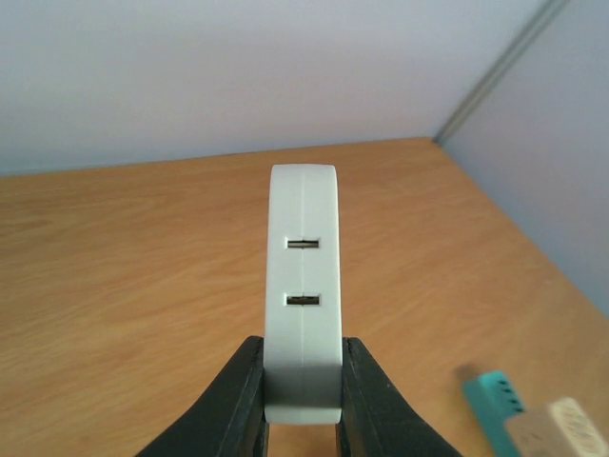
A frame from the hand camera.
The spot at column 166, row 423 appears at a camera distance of 29.9 centimetres.
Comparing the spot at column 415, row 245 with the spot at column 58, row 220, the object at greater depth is the spot at column 415, row 245.
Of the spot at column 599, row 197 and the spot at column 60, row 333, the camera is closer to the spot at column 60, row 333.
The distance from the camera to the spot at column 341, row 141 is 70.5 centimetres.
